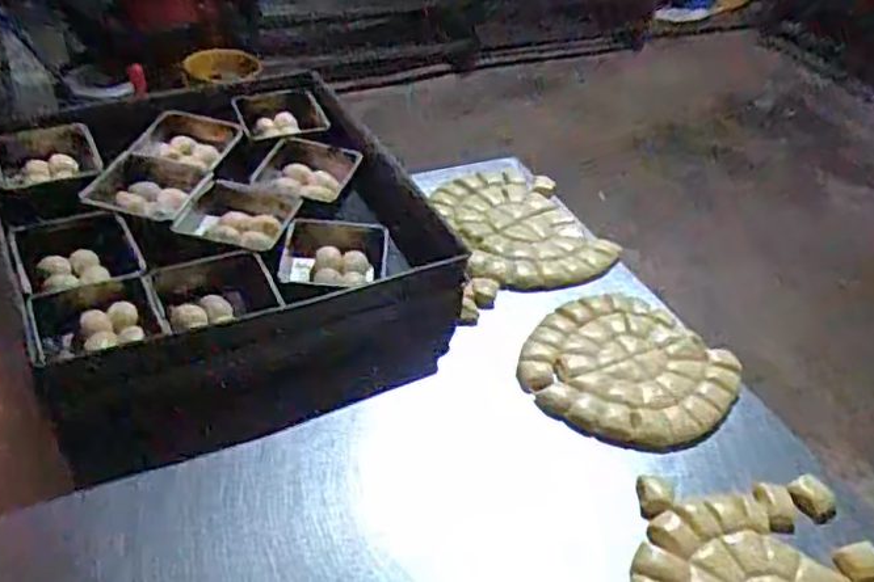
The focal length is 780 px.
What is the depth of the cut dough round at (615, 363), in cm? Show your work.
Edge pixels: (537, 324), (723, 421)
Physical span ≈ 23.0 cm
Span in pixels = √((723 − 537)² + (421 − 324)²) = 210 px
Depth = focal length × physical span ÷ span in pixels = 780 × 23.0 ÷ 210 = 85.4 cm
